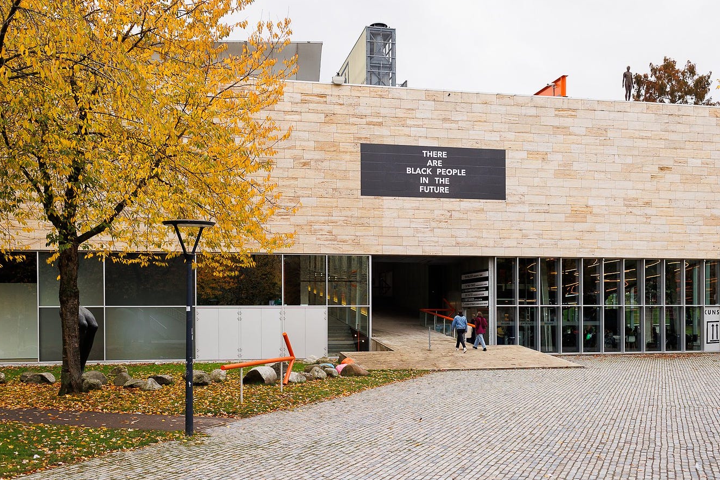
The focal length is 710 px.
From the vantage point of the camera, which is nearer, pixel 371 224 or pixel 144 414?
pixel 144 414

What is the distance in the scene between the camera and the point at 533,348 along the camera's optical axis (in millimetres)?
25925

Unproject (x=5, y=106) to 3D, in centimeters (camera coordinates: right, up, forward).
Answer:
(-593, 223, 1182)

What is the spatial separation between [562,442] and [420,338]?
16332mm

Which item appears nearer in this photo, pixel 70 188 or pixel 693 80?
pixel 70 188

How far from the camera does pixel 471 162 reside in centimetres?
2512

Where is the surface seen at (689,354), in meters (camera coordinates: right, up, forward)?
(12.38, -4.29, 26.51)

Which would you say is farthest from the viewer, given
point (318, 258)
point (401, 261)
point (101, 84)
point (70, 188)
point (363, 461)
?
point (401, 261)

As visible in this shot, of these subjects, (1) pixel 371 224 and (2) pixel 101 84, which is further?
(1) pixel 371 224

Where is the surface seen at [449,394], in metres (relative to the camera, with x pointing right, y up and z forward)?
(1.92, -3.32, 15.20)

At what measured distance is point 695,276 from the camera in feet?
89.1

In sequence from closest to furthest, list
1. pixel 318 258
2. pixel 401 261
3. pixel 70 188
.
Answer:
1. pixel 70 188
2. pixel 318 258
3. pixel 401 261

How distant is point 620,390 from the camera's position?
52.9ft

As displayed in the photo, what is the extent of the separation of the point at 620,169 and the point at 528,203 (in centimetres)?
390

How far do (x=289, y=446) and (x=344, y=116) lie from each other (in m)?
16.1

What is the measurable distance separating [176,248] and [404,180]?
8044mm

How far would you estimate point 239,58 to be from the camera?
57.9 ft

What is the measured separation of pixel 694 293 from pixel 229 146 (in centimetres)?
2020

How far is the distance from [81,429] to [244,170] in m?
7.46

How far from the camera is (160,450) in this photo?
9.60 m

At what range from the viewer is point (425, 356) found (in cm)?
2184

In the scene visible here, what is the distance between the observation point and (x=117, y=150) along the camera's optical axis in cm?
1249

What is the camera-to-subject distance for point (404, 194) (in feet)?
80.6
